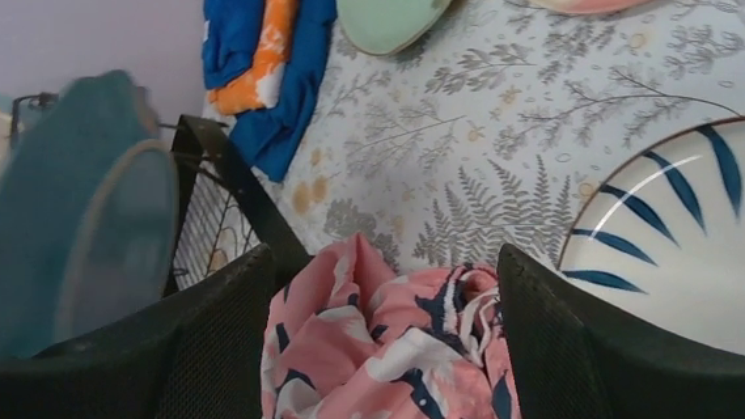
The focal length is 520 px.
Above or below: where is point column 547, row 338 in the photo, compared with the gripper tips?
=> Below
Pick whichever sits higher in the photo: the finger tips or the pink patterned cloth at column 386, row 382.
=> The finger tips
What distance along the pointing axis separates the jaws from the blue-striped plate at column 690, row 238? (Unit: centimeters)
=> 6.9 cm
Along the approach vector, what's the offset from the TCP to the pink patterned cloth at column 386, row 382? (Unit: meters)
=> 0.036 m
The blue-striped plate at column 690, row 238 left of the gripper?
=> No
